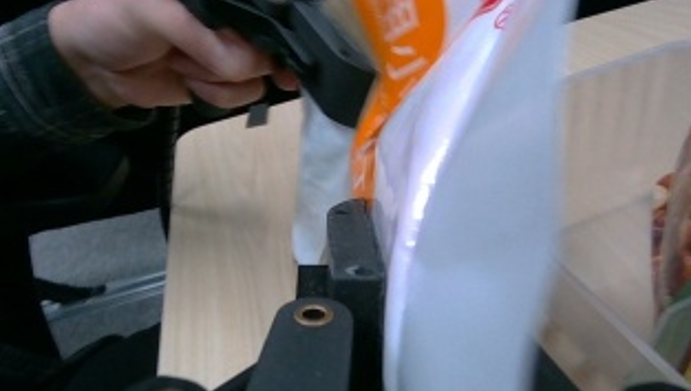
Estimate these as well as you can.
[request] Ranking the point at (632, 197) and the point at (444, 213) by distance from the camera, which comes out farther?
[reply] the point at (632, 197)
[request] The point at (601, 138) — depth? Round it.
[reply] about 28cm
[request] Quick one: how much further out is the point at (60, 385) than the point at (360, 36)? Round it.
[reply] about 19cm
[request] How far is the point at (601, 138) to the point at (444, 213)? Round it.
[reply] about 24cm
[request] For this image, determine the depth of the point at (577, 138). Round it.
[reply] about 27cm
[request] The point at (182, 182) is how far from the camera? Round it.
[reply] about 42cm
